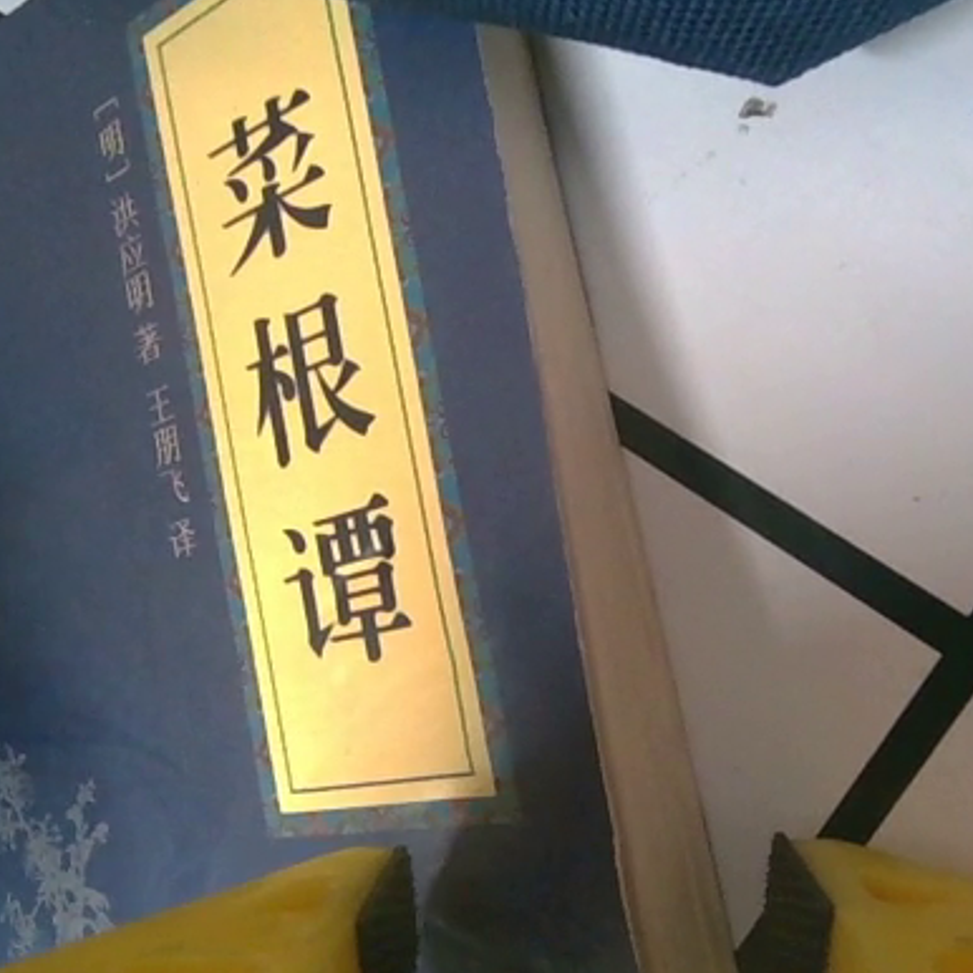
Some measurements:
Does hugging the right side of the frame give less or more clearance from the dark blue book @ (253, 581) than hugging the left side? more
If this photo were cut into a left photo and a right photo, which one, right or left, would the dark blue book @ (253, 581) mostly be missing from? right
